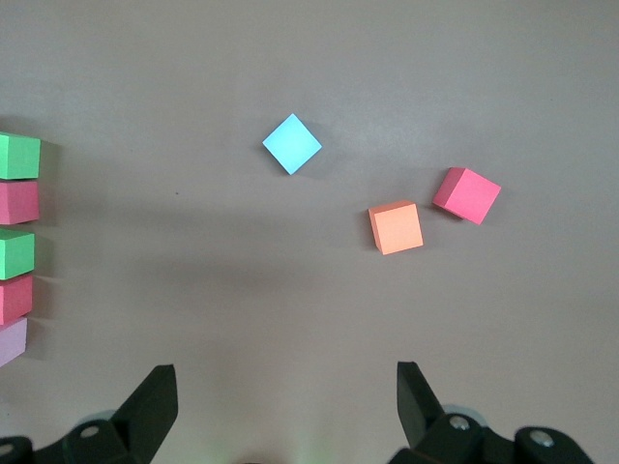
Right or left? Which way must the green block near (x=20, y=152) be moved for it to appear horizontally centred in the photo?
right
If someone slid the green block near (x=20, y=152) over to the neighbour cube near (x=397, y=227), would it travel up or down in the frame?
down
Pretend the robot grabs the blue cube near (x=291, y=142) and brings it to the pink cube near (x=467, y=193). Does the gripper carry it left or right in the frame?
right
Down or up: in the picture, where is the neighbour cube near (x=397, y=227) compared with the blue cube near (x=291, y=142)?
down
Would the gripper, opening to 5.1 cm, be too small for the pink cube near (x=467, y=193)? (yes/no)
yes
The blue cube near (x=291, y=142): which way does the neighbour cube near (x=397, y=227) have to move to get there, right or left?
left
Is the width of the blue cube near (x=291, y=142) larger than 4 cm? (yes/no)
yes
